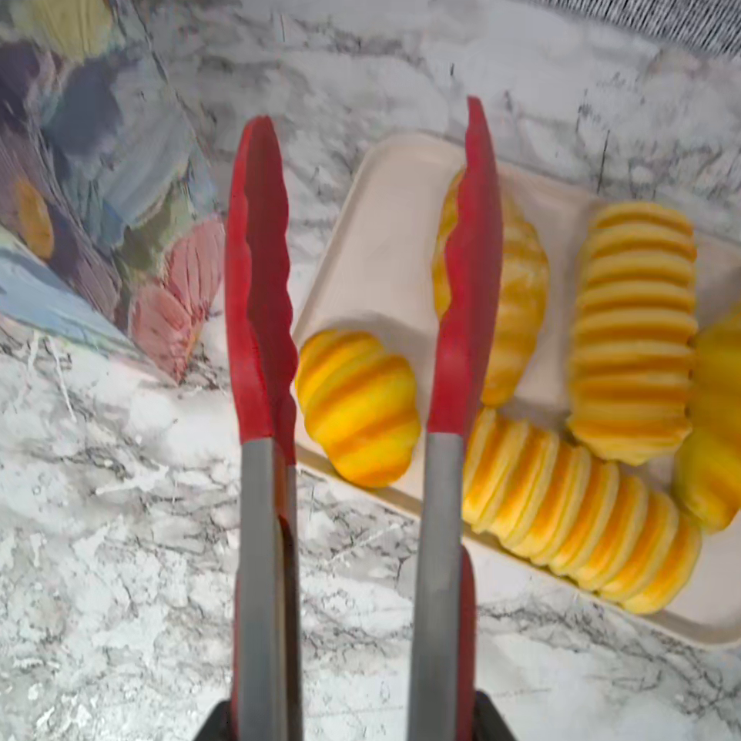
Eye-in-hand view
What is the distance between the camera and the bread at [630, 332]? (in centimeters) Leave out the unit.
28.6
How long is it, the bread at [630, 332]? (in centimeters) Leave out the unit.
14.1
